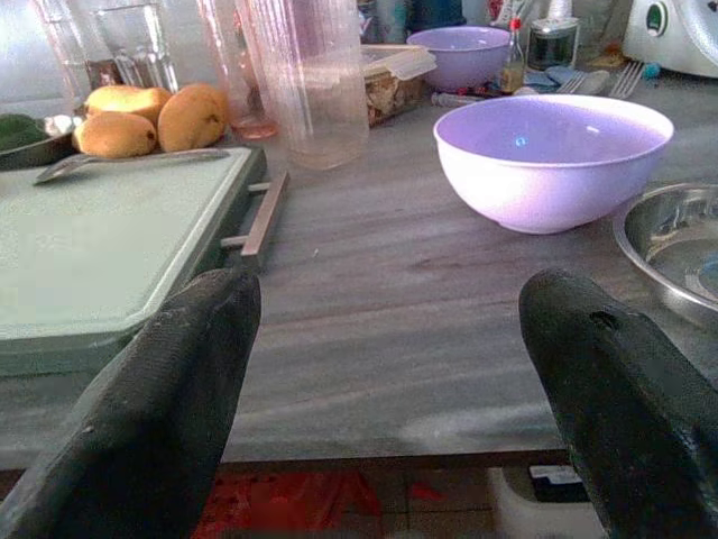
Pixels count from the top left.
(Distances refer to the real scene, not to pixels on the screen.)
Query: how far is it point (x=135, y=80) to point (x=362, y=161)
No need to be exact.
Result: They're about 15 inches apart.
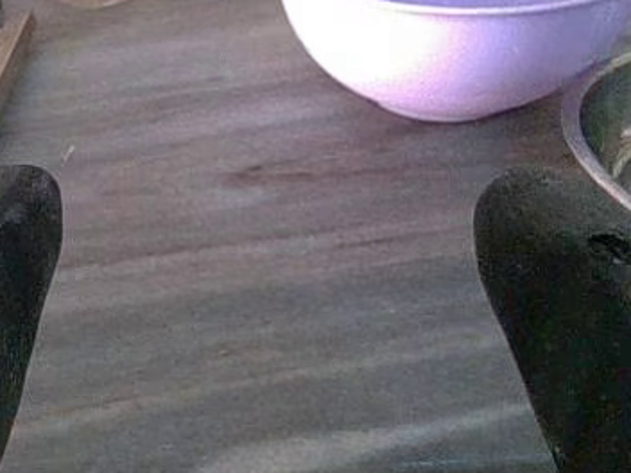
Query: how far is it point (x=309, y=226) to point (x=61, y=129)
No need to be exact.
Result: They're about 5 inches apart.
